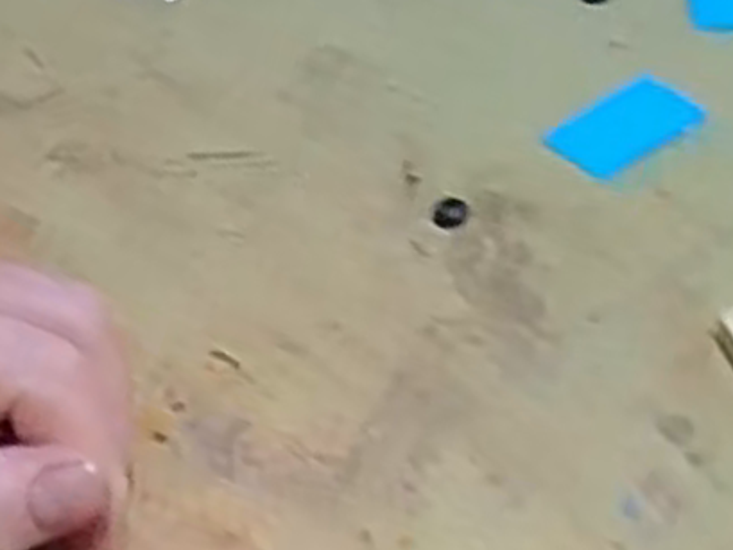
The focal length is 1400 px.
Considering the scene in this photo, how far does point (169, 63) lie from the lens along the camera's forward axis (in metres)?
0.45

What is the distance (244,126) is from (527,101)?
0.09 m

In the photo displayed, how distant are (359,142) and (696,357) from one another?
0.406 feet

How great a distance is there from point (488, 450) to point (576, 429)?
2.1cm

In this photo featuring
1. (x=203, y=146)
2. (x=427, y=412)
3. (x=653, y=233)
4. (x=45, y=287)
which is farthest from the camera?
(x=203, y=146)

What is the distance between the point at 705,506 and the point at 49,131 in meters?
0.23

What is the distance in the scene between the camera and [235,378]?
13.61 inches

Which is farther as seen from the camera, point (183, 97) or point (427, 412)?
point (183, 97)

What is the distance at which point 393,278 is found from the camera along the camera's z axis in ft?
1.20

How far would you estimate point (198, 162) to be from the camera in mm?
406

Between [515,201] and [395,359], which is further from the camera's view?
[515,201]

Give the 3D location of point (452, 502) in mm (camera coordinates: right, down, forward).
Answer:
(19, 50, 312)

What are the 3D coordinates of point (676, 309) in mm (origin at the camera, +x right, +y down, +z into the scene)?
(78, 9, 352)

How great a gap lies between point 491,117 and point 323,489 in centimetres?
14.6

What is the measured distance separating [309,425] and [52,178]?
0.13 metres

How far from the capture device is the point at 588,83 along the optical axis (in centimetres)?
42.7

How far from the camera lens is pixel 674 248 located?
372 millimetres

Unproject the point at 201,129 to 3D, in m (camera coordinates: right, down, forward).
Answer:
(-0.049, -0.043, 0.417)

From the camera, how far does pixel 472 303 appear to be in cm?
35.8

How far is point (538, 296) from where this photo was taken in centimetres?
35.8

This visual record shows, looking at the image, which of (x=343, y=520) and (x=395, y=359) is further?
(x=395, y=359)

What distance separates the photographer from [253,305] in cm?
36.3

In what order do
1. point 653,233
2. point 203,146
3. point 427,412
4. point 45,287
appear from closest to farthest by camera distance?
point 45,287, point 427,412, point 653,233, point 203,146
